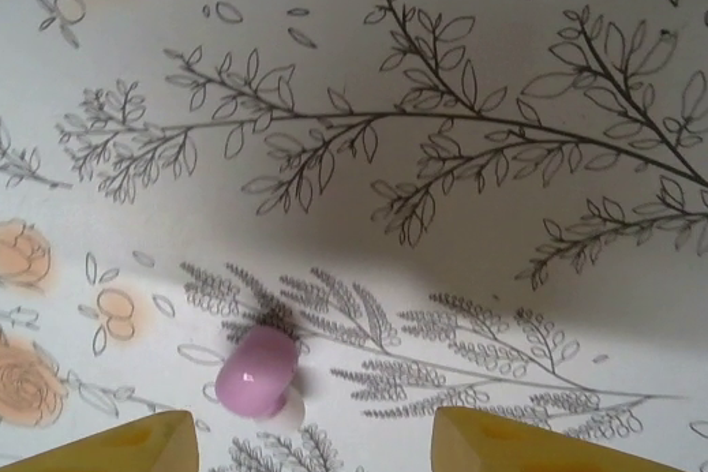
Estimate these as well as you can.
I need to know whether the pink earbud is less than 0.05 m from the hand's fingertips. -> yes
